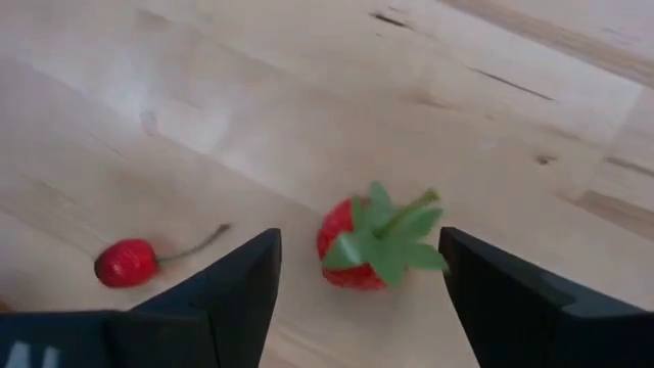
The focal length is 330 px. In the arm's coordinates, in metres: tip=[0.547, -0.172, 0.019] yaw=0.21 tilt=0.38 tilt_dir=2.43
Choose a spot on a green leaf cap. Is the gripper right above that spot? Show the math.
Green leaf cap: at (357, 245)
Spot straight below the gripper: (364, 242)
Offset right in the picture ≈ -0.001 m
Offset up in the picture ≈ 0.002 m
Picture right, in the arm's axes = (cos(yaw), sin(yaw)) = (cos(0.21), sin(0.21)) = (0.978, 0.208)
Picture up, in the arm's axes = (-sin(yaw), cos(yaw)) = (-0.208, 0.978)
Move = offset right · picture right + offset up · picture up = -0.001 · (0.978, 0.208) + 0.002 · (-0.208, 0.978) = (-0.001, 0.002) m
Target = tip + move = (0.547, -0.172) + (-0.001, 0.002) = (0.546, -0.170) m
Length of the move = √((-0.001)² + 0.002²) = 0.002 m
Lined up (within 0.02 m)? 0.002 < 0.02, so yes
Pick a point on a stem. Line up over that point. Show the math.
Stem: at (209, 240)
Spot straight below the gripper: (364, 242)
Offset right in the picture ≈ -0.069 m
Offset up in the picture ≈ -0.007 m
Picture right, in the arm's axes = (cos(yaw), sin(yaw)) = (cos(0.21), sin(0.21)) = (0.978, 0.208)
Picture up, in the arm's axes = (-sin(yaw), cos(yaw)) = (-0.208, 0.978)
Move = offset right · picture right + offset up · picture up = -0.069 · (0.978, 0.208) + (-0.007) · (-0.208, 0.978) = (-0.066, -0.021) m
Target = tip + move = (0.547, -0.172) + (-0.066, -0.021) = (0.481, -0.193) m
Length of the move = √((-0.066)² + (-0.021)²) = 0.069 m
Already lined up (within 0.02 m)? 0.069 ≥ 0.02, so no
